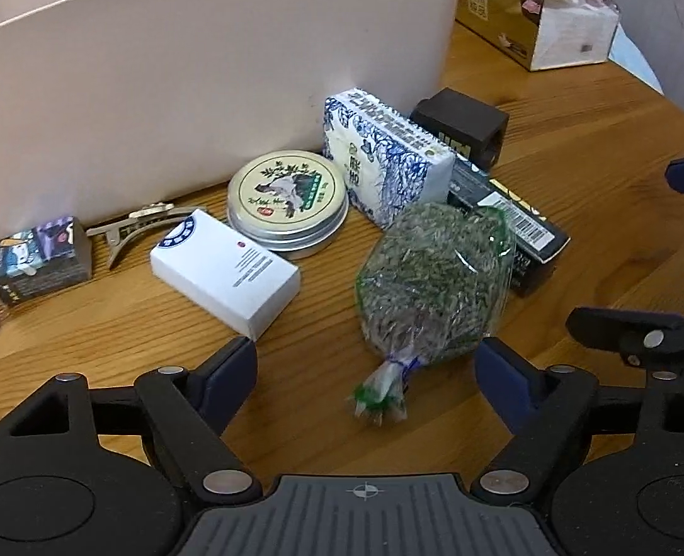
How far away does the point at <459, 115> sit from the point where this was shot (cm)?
I'd say 22.0 centimetres.

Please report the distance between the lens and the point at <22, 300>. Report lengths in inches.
Maybe 7.4 inches.

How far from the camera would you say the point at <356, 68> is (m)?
0.200 metres, roughly.

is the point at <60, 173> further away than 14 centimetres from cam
yes

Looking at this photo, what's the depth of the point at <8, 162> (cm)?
It's roughly 15.8 centimetres from the lens.

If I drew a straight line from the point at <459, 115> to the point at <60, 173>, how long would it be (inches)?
7.5 inches

